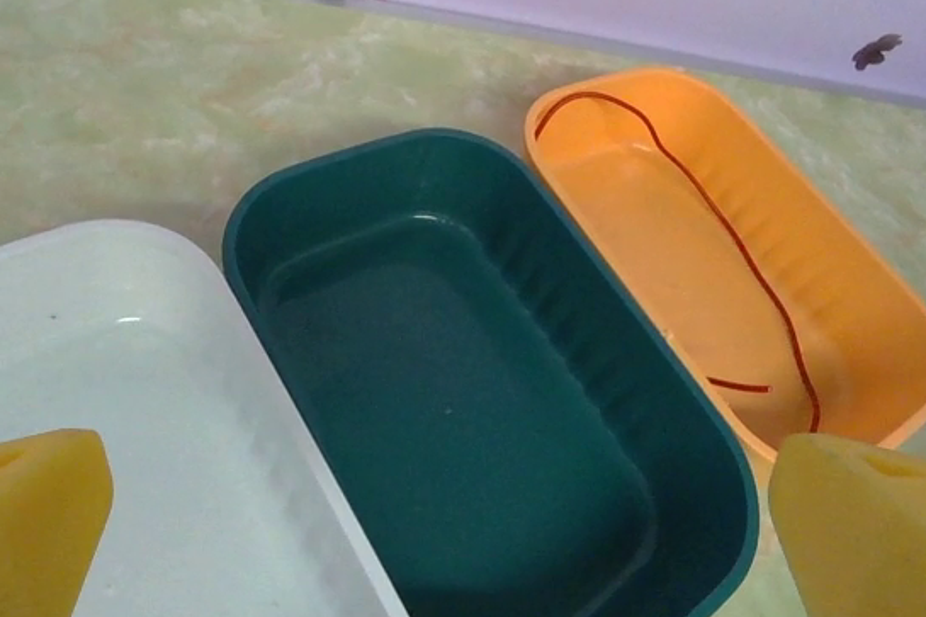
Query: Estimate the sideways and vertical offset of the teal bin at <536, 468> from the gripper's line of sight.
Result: Just 5 cm right and 19 cm down.
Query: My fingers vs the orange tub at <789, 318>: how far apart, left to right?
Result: It comes to 22 cm right.
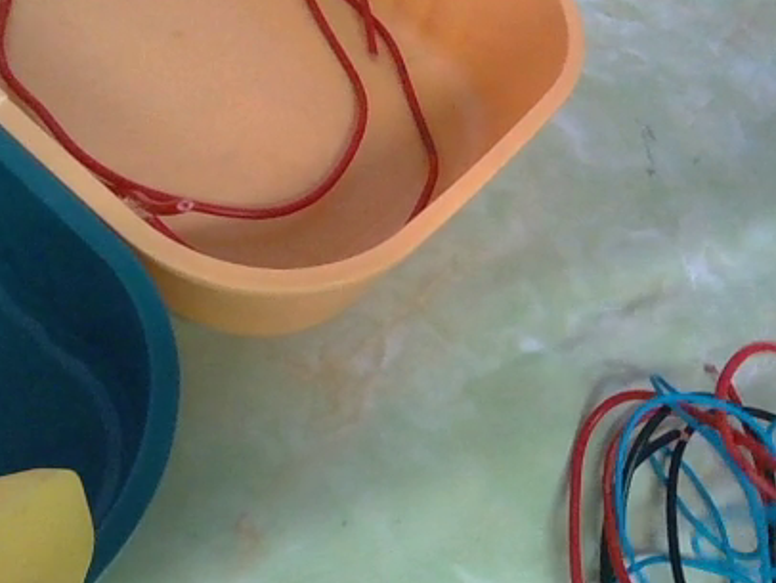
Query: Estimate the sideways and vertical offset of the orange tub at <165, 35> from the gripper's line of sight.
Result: Just 11 cm left and 0 cm up.
